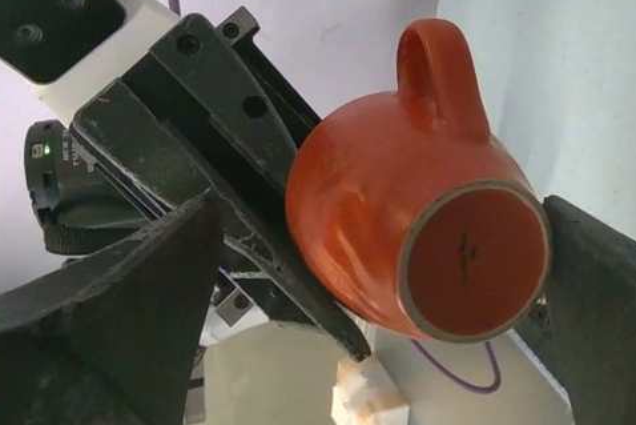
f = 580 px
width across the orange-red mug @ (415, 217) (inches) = 2.3
